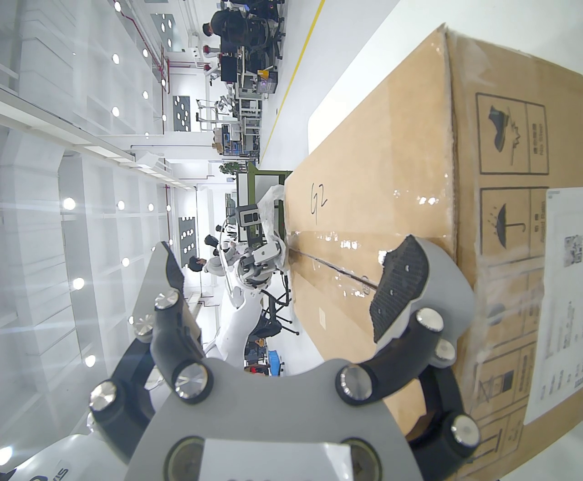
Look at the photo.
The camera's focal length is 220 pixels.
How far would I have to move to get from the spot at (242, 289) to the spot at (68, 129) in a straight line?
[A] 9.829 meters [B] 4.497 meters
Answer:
B
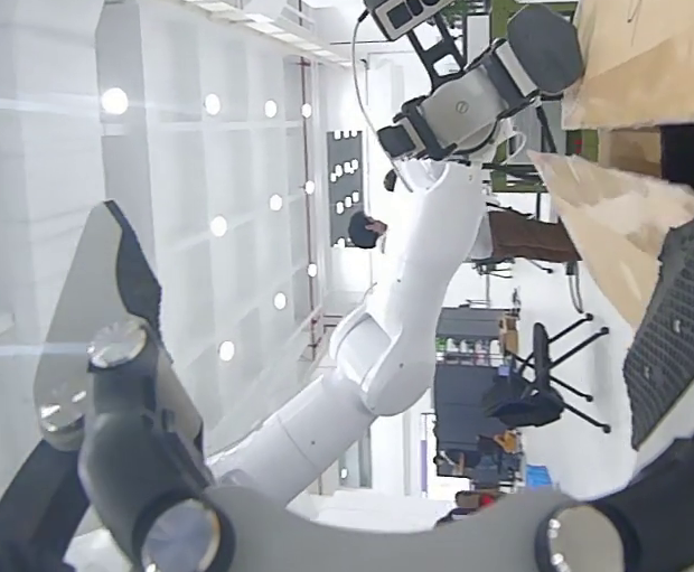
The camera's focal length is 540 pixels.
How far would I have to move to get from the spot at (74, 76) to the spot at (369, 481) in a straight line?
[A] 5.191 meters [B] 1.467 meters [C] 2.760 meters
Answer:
A
